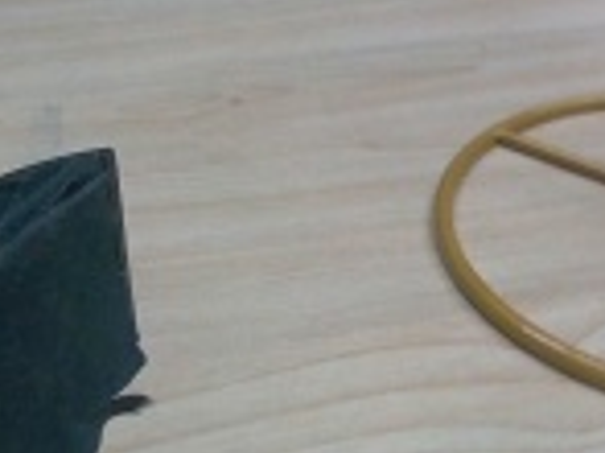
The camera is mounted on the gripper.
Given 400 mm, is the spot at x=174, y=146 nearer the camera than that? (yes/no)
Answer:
Yes
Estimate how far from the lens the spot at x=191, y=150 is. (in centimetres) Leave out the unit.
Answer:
30.0
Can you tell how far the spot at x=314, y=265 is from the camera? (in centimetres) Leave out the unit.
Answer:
24.1
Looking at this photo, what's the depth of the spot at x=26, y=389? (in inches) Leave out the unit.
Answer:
3.1
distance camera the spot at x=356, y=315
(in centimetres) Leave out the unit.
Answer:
22.3
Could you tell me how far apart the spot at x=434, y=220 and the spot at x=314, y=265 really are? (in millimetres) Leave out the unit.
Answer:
39
